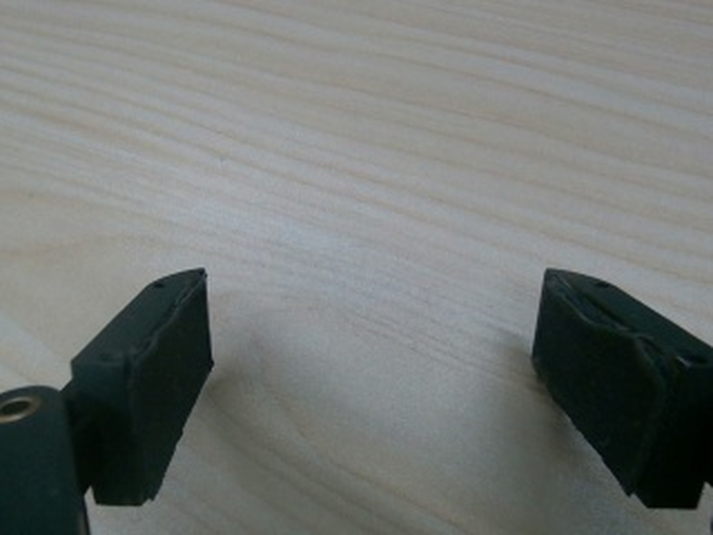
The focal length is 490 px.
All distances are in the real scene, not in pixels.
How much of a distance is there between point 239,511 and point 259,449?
0.012 metres

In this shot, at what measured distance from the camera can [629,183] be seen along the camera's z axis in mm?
134

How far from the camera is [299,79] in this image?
0.156m

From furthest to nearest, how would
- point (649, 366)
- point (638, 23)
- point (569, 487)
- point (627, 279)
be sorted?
point (638, 23), point (627, 279), point (569, 487), point (649, 366)

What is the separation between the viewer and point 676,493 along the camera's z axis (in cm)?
6.7

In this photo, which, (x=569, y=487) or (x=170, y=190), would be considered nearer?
(x=569, y=487)

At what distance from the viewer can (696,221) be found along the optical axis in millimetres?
127

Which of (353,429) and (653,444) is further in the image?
(353,429)

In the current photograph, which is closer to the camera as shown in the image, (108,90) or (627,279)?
(627,279)

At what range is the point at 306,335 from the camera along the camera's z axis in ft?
0.369

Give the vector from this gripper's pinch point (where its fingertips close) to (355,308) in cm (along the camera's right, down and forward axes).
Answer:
(-0.3, 0.3, 0.3)

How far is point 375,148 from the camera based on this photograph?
14.1 cm

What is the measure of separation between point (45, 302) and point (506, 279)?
114 mm

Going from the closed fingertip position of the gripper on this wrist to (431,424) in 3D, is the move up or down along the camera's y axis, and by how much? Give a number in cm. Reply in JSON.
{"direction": "down", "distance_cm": 2.7}

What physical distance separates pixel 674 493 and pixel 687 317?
0.199ft

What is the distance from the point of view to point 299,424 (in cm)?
10.2

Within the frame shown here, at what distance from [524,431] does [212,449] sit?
65 mm

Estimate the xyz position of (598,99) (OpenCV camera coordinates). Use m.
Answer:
(0.073, -0.051, 0.150)

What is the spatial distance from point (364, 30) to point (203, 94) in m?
0.061

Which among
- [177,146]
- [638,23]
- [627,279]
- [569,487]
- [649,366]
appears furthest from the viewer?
[638,23]

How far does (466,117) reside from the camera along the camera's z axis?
14.7cm

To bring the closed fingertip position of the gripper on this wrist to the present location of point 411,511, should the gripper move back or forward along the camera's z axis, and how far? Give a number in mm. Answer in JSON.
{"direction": "back", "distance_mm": 18}

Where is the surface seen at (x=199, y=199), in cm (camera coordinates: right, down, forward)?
(-4.4, -1.9, 13.2)

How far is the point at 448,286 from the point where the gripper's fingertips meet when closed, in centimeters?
2.1

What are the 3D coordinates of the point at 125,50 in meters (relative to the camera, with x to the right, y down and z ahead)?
(-0.082, -0.077, 0.166)

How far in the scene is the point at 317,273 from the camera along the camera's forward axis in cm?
12.1

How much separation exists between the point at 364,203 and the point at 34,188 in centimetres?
9.6
